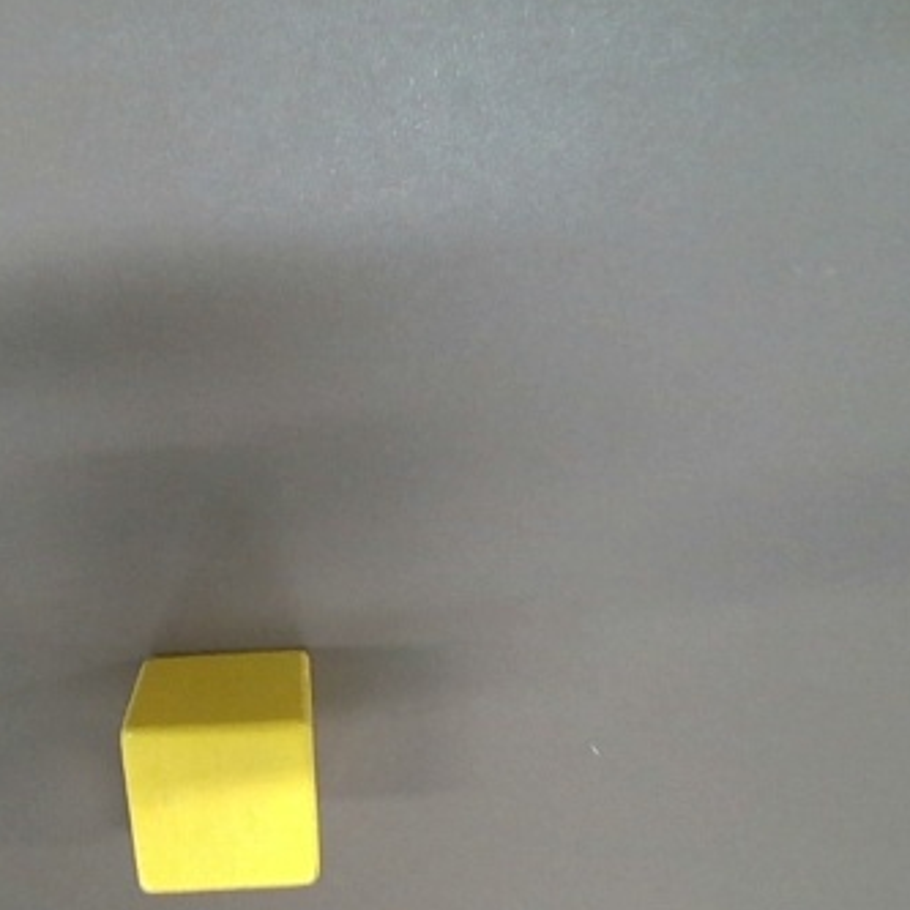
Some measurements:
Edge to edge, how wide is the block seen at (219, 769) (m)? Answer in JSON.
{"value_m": 0.050}

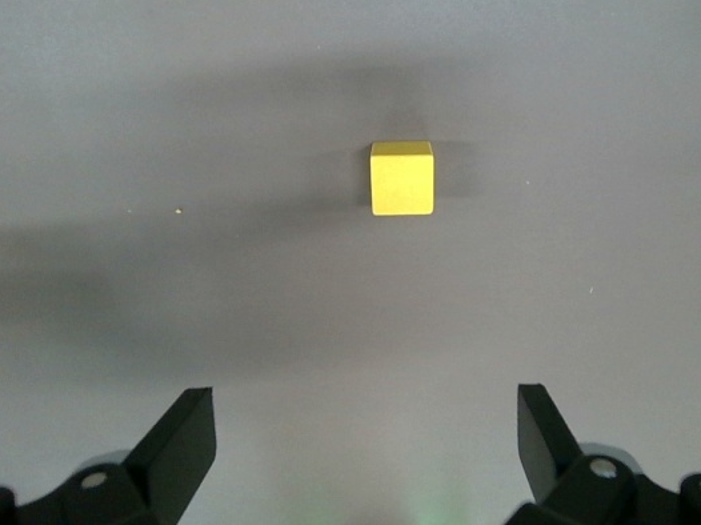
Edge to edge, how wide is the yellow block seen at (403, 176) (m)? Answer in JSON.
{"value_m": 0.052}

